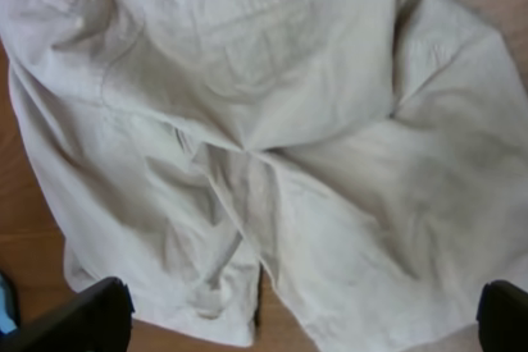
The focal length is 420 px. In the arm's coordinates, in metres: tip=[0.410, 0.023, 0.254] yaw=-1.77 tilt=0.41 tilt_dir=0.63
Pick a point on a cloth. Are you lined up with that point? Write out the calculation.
Cloth: pixel (272, 105)
Going straight down, the gripper lands at: (403, 144)
Error right in the image: about -0.119 m
Error up in the image: about 0.029 m
Image right, in the arm's axes = (cos(yaw), sin(yaw)) = (cos(-1.77), sin(-1.77)) = (-0.198, -0.980)
Image up, in the arm's axes = (-sin(yaw), cos(yaw)) = (0.980, -0.198)
Move = error right * image right + error up * image up = -0.119 * (-0.198, -0.980) + 0.029 * (0.980, -0.198) = (0.052, 0.111) m
Goal = tip + move = (0.410, 0.023) + (0.052, 0.111) = (0.462, 0.134) m
Distance to move = sqrt(0.052^2 + 0.111^2) = 0.123 m
Lined up (within 0.02 m)? 0.123 >= 0.02, so no
